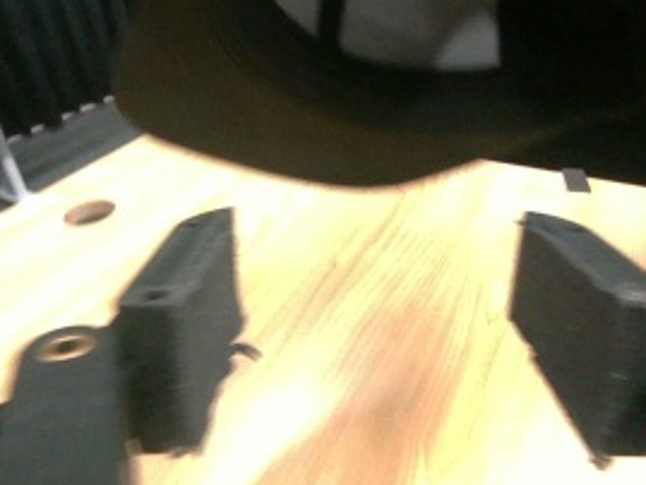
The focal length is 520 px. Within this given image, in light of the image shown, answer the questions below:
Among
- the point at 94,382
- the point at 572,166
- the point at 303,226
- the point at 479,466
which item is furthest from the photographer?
the point at 572,166

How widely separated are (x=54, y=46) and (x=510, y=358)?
2.51m

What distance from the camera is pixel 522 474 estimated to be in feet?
0.88

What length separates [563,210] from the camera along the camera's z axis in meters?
0.47

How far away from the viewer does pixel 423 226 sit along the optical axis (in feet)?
1.51

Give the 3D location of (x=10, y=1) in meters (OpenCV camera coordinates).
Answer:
(-1.239, -0.959, 2.052)

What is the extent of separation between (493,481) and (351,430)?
0.08 metres

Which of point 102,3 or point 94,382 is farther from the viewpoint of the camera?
point 102,3

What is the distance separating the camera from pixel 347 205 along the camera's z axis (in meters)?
0.50

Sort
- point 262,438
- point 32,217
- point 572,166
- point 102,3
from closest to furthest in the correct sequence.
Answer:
point 262,438
point 32,217
point 572,166
point 102,3

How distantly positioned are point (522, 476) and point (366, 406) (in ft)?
0.30

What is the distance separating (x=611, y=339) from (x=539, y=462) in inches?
9.25

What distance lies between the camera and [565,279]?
0.279ft

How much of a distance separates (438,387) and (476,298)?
8.9 cm

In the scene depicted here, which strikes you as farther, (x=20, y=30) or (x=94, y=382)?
(x=20, y=30)

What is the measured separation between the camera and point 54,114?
2.35m

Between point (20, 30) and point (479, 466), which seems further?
point (20, 30)

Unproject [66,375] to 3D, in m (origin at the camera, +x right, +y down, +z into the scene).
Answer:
(-0.032, 0.016, 0.065)

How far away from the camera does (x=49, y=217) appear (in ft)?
1.69

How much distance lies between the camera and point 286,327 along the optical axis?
1.206 ft

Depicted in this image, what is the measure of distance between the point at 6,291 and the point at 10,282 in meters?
0.01

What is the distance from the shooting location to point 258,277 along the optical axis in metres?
0.42

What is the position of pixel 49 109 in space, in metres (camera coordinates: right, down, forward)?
(-1.222, -0.597, 2.323)
